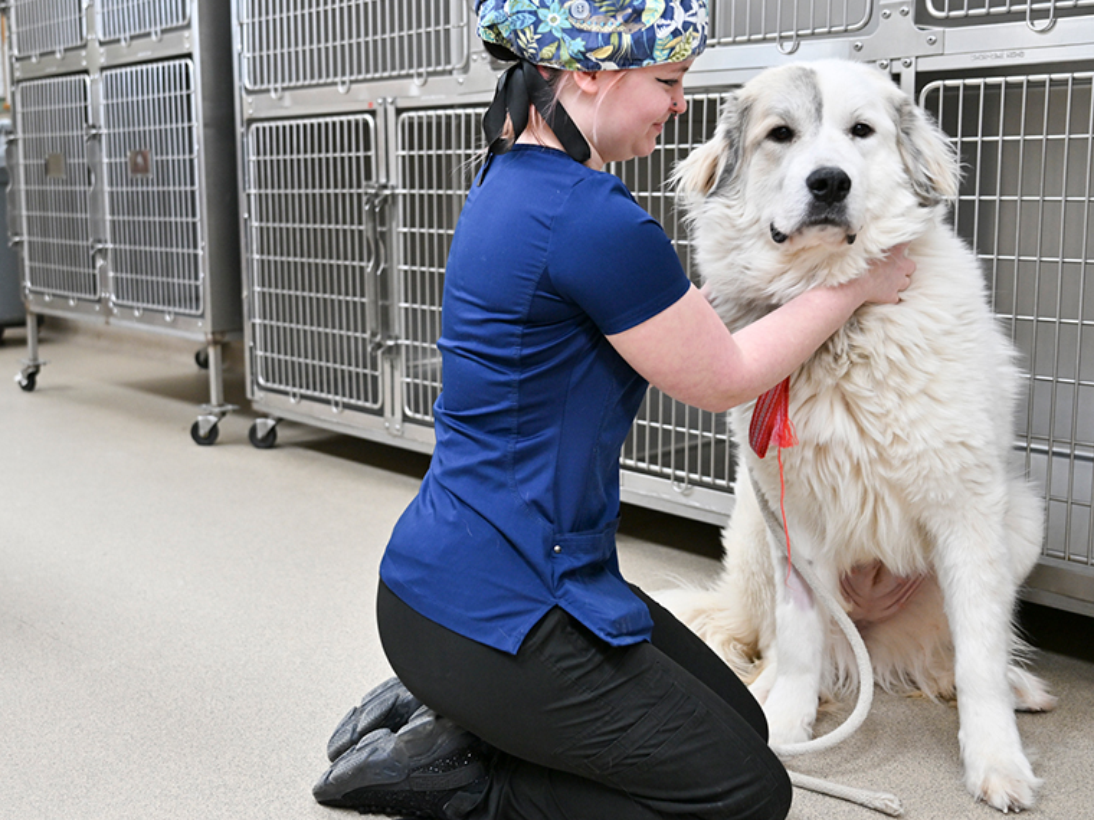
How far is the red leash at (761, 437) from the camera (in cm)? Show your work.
Endpoints: (770, 389), (791, 564)
Physical size ≈ 26.0 cm
Apparent size = sqrt((791 - 770)^2 + (564 - 389)^2) = 176 px
Focal length ≈ 1190 px
Distance from the camera = focal length * physical size / apparent size = 1190 * 26.0 / 176 = 175.8 cm
